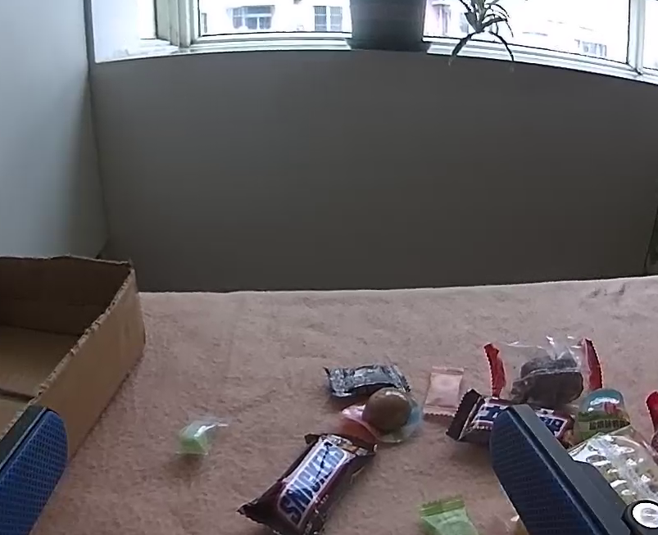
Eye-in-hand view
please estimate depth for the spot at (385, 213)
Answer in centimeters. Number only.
86.9
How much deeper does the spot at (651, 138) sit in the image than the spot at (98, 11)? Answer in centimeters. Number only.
14.7
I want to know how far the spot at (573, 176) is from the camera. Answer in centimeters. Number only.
87.0
